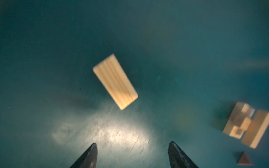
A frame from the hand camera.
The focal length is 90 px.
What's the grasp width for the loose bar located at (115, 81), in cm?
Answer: It's about 3.0 centimeters across.
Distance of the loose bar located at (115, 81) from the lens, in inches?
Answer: About 4.6 inches from the camera.
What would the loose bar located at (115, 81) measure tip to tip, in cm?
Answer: Maybe 6.1 centimeters.
